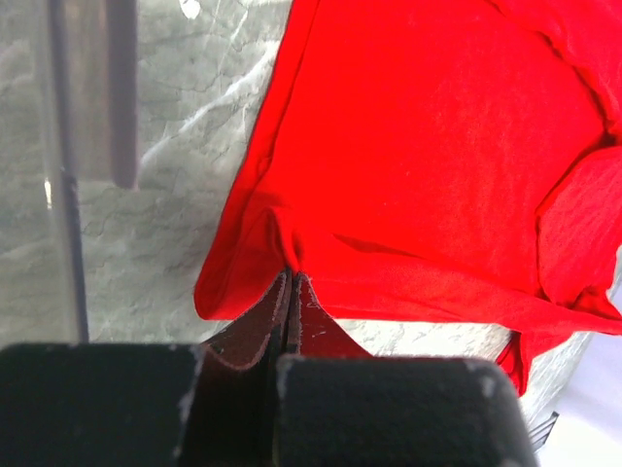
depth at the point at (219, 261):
0.17 m.
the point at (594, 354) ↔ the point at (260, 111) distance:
0.81 m.
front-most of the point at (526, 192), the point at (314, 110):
The point at (314, 110).
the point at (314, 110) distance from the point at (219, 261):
0.08 m.
